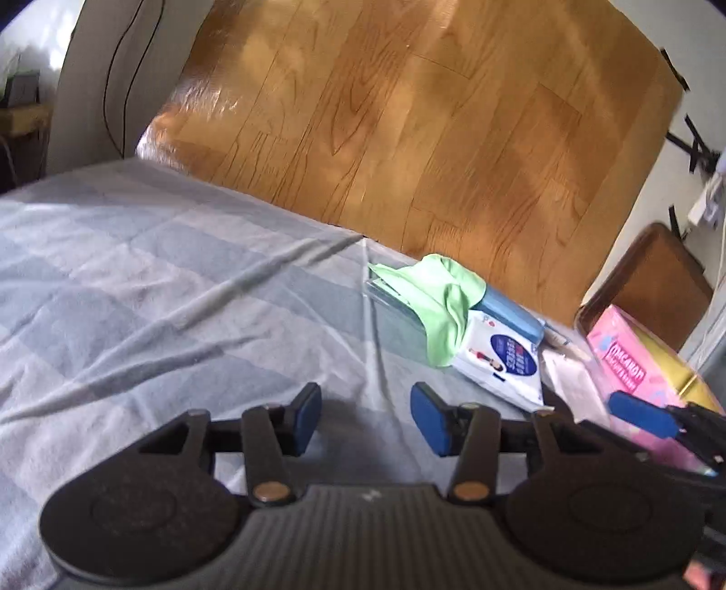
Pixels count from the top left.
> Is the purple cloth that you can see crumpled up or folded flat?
The cloth I can see is pale green, not purple, and it's crumpled.
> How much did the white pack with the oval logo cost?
I can't tell what the pack cost from what I can see.
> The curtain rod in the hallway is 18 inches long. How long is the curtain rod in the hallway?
The curtain rod in the hallway is 18 inches long.
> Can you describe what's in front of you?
I see a wrinkled grey checked sheet with a few items gathered on the right, including a pale green cloth, a white pack with a blue oval logo and a pink item with lettering. Beyond the sheet is a shiny brown wooden surface, and black gripper parts with blue pads are in the foreground.
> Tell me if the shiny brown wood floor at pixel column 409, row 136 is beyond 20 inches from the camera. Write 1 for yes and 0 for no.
0
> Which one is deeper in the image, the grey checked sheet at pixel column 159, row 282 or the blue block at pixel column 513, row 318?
blue block
